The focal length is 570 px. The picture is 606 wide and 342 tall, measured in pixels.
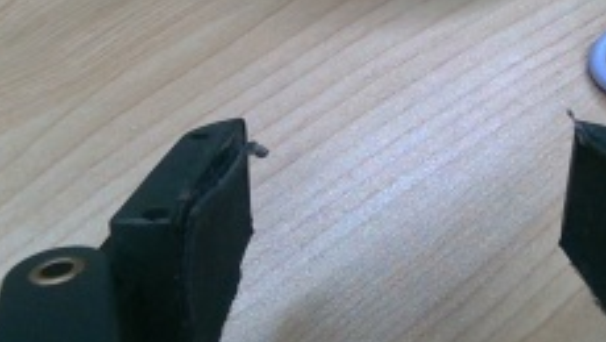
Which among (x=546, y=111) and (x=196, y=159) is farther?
(x=546, y=111)

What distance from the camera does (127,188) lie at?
14.6 centimetres

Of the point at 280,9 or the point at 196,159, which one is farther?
the point at 280,9

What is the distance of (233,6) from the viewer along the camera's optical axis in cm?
17.5

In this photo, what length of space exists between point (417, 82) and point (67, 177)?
0.09 metres

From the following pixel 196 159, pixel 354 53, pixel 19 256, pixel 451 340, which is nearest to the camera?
pixel 196 159

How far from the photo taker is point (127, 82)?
0.16m

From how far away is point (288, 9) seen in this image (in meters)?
0.17

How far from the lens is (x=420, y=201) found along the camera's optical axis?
0.14m

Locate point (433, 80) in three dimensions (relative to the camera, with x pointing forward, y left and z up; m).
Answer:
(0.153, -0.036, 0.025)

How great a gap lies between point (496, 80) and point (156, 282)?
0.11 meters

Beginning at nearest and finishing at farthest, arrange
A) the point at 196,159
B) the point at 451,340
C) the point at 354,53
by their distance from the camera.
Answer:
1. the point at 196,159
2. the point at 451,340
3. the point at 354,53

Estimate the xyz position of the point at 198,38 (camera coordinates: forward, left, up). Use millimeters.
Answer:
(170, 30, 39)

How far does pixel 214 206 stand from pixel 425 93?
87 mm

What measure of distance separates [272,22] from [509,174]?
82mm

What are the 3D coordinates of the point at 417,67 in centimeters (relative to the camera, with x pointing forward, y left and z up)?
(15.6, -3.2, 2.9)

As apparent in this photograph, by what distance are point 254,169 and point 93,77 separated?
5.8cm

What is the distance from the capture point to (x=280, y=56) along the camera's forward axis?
0.16 metres

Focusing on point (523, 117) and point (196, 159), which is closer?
point (196, 159)

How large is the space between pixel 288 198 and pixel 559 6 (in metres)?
0.10

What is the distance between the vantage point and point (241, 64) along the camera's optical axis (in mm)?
163

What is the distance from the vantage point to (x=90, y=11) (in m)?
0.18

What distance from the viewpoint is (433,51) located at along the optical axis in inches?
6.24
